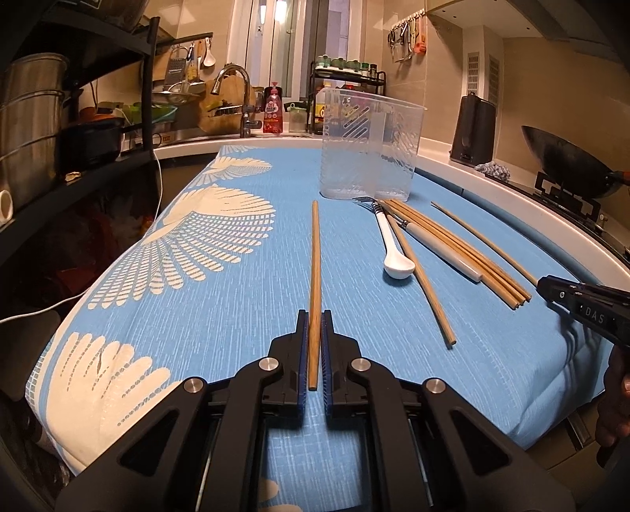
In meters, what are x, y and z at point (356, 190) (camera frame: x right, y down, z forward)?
(0.060, -0.096, 0.338)

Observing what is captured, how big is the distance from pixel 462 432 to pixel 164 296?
171 millimetres

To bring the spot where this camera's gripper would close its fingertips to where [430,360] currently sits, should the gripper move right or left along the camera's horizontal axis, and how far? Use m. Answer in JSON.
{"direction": "right", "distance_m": 0.061}

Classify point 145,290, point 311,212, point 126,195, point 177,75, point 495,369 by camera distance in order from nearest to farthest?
point 495,369 → point 145,290 → point 311,212 → point 126,195 → point 177,75

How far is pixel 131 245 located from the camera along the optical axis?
0.655m

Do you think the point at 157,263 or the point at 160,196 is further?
the point at 160,196

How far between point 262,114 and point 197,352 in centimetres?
130.0

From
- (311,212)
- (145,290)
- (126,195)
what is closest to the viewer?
(145,290)

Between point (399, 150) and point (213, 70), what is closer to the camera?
point (399, 150)

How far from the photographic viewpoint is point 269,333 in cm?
12.6

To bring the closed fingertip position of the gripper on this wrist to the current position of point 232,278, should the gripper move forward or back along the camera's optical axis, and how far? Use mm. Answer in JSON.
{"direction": "forward", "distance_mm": 34}

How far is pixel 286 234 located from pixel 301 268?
0.058m

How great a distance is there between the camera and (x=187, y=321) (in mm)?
124

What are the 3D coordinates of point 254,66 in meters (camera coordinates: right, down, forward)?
(-0.354, -1.105, 1.059)

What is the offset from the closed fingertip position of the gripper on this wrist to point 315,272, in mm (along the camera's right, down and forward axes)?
(0, -23, 43)

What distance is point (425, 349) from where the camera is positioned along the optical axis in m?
0.116

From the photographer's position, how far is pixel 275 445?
72 millimetres

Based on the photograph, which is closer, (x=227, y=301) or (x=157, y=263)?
(x=227, y=301)

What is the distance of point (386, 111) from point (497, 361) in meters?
0.318

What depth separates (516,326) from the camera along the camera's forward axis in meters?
0.127

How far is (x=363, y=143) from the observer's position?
30.7 centimetres

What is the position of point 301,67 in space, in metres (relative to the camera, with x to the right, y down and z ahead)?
(-0.085, -1.095, 1.093)

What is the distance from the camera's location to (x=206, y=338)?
0.381 ft

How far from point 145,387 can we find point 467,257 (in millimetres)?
266

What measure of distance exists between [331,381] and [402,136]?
1.122 feet

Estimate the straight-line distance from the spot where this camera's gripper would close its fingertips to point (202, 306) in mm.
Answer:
70

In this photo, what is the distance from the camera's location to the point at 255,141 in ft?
2.279
